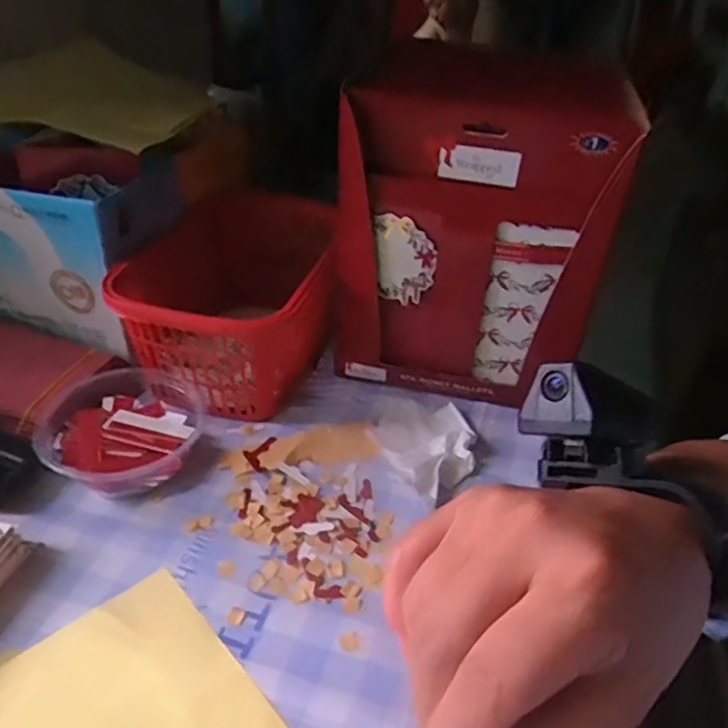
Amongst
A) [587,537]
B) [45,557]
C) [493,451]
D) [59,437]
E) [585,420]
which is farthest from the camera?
[493,451]

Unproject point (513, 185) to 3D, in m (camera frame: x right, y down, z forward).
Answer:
(0.105, -0.126, 0.446)

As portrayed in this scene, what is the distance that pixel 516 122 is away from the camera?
0.413 metres

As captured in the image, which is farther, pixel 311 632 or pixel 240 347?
pixel 240 347

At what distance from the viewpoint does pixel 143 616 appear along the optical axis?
0.377 meters

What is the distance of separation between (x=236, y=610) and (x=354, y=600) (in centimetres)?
7.2

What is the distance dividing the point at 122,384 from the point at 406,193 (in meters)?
0.262

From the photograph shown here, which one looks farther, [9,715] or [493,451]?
[493,451]

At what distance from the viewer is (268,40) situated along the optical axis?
174.6 centimetres

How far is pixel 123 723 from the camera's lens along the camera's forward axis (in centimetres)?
33.0

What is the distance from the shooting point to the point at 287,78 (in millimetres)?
1884

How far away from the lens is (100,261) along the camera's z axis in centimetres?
49.8

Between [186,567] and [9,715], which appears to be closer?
[9,715]

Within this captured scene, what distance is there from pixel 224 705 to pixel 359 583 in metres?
0.106

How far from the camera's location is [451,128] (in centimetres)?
43.2

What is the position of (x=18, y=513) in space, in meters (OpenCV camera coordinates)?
(-0.233, 0.101, 0.428)

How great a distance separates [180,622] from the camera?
0.375 m

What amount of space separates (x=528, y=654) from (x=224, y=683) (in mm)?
235

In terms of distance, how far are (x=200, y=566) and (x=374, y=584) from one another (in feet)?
0.369

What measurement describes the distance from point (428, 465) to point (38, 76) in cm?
46.0

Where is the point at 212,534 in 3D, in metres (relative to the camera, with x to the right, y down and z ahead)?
(-0.102, 0.115, 0.427)

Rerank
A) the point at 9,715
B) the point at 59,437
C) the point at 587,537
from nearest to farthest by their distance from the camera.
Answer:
the point at 587,537
the point at 9,715
the point at 59,437

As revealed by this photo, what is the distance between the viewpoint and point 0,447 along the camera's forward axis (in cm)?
46.8
